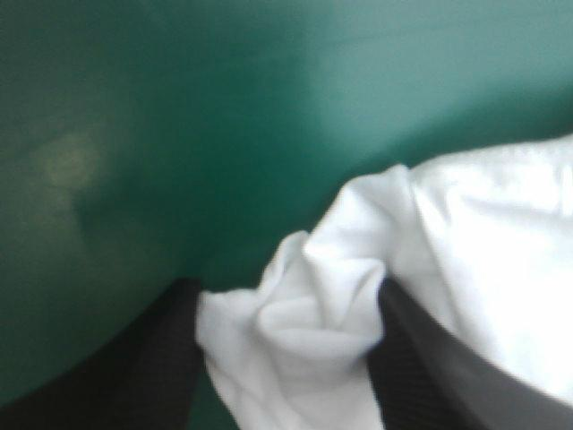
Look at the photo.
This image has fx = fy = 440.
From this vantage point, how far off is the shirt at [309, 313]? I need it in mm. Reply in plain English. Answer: Measured from the camera, the shirt at [309, 313] is 116 mm away.
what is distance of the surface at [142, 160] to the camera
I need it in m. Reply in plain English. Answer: In camera coordinates, the surface at [142, 160] has a depth of 0.101 m.
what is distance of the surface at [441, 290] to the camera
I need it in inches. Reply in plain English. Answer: The camera sees the surface at [441, 290] at a depth of 4.3 in.
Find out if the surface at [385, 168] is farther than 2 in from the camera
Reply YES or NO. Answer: YES
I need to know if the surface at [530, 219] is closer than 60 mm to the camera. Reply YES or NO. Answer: NO
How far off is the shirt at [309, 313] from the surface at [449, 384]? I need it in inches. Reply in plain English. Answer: The distance separating the surface at [449, 384] and the shirt at [309, 313] is roughly 2.0 in.
